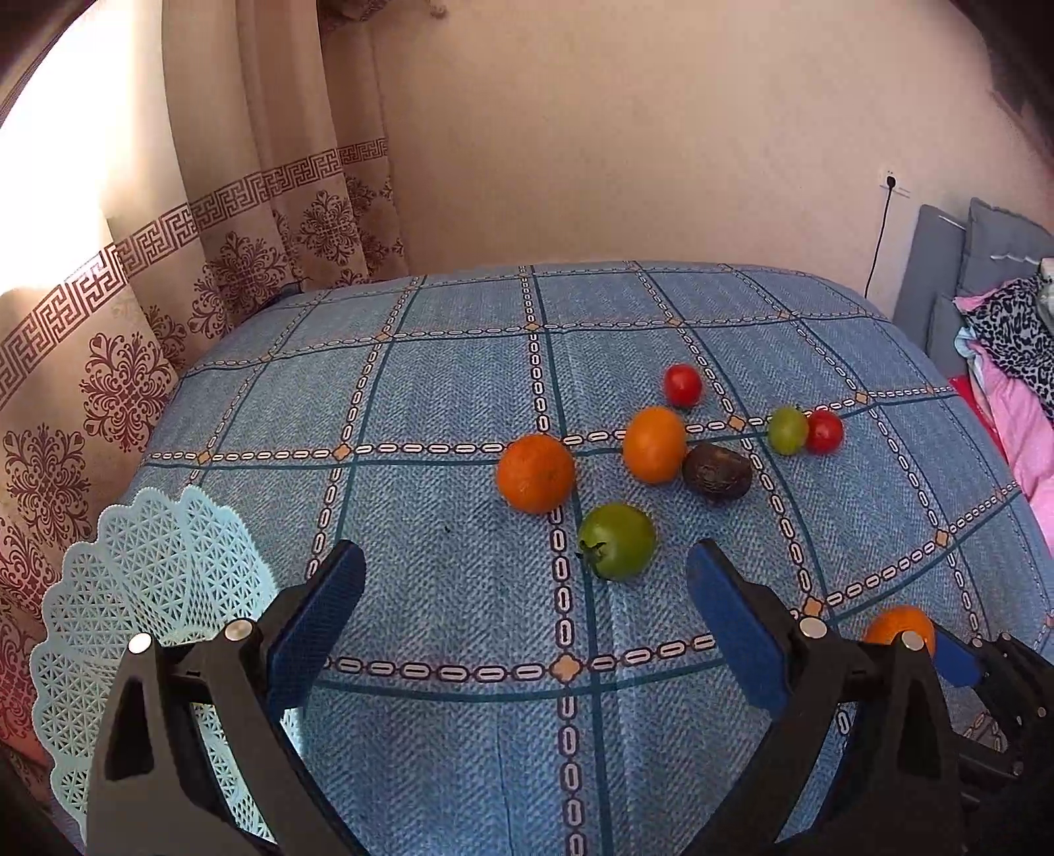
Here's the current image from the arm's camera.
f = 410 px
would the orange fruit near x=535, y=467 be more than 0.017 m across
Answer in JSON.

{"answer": true}

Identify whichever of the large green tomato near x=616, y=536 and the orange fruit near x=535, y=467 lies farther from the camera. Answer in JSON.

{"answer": "orange fruit"}

